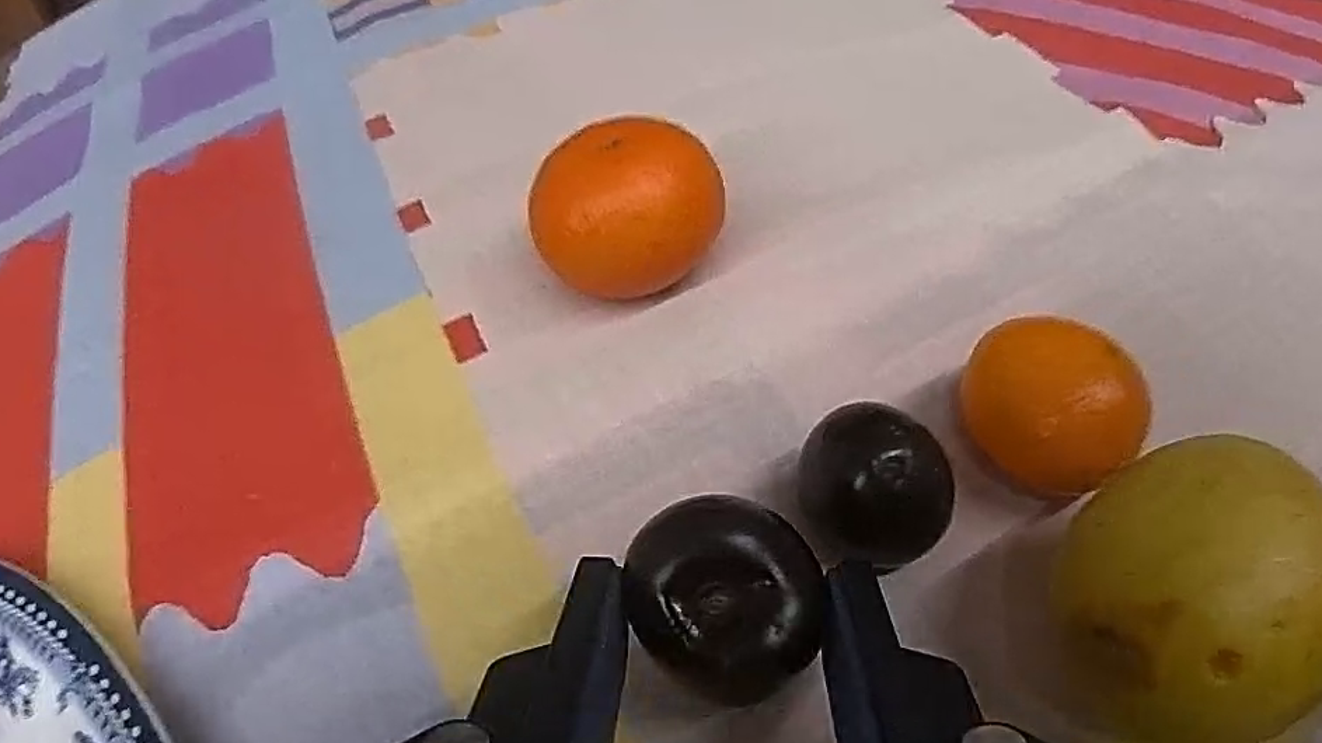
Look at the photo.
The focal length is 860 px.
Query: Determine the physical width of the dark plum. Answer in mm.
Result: From the image, the width of the dark plum is estimated at 27 mm.
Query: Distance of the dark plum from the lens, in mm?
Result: The z-distance from the camera to the dark plum is 111 mm.
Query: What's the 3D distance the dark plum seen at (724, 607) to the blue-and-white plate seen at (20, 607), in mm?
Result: The distance of the dark plum from the blue-and-white plate is about 144 mm.
